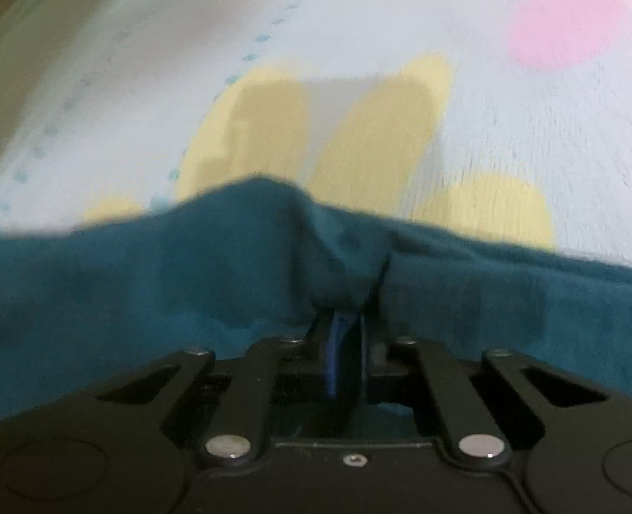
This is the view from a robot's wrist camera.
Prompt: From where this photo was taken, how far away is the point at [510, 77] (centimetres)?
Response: Around 18.5 centimetres.

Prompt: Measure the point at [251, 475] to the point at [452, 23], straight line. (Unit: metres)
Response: Estimated: 0.240 metres.

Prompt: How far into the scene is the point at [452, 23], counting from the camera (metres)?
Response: Somewhere near 0.210 metres.

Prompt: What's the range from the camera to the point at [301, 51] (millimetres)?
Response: Maybe 229 millimetres.

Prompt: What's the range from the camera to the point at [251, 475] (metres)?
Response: It's about 0.055 metres away.

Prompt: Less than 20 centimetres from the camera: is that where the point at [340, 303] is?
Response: yes

